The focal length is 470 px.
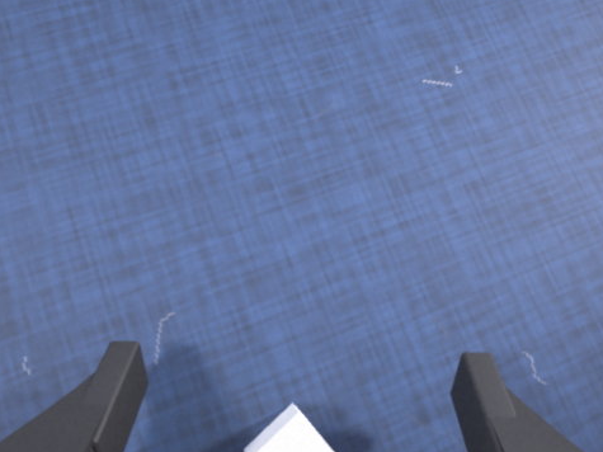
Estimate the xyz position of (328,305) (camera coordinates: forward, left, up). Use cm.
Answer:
(13.4, -0.8, -2.3)

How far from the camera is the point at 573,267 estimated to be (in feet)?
0.474

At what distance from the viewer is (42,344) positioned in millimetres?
123

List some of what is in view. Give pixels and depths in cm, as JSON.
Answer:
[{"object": "cube", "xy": [291, 448], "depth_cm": 10.8}]

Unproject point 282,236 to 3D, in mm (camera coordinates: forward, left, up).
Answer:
(137, 6, -3)

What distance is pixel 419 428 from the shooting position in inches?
5.06

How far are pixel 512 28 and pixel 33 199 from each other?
162mm

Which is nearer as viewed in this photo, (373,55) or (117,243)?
(117,243)

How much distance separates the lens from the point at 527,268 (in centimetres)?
14.3

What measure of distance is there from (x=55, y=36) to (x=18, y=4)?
15mm

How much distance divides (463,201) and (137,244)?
0.320 feet

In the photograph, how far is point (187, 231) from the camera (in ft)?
0.440

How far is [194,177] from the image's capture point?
0.138 meters

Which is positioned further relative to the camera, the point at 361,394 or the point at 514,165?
the point at 514,165

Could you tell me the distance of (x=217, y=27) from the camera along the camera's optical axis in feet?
0.493

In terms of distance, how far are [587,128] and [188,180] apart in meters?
0.130

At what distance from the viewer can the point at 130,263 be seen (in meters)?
0.130
